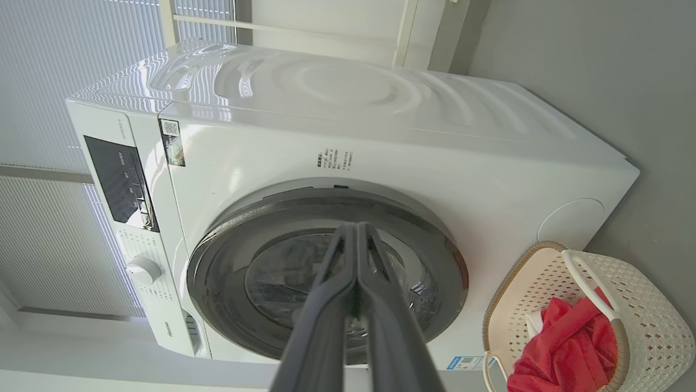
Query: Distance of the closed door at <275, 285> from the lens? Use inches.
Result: The camera is 22.9 in from the closed door at <275, 285>.
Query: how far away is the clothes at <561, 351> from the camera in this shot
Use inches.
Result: The depth is 16.0 in.
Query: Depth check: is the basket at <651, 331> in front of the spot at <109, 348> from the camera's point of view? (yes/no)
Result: Yes
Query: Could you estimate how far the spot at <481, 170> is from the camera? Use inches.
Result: 16.9 in from the camera.
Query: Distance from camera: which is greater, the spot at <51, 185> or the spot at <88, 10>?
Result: I'd go with the spot at <51, 185>.
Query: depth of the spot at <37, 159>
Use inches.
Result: About 52.2 in from the camera.
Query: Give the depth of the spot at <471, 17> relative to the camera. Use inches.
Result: Around 38.7 in.
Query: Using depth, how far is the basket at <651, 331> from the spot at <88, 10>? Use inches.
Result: Looks like 62.8 in.
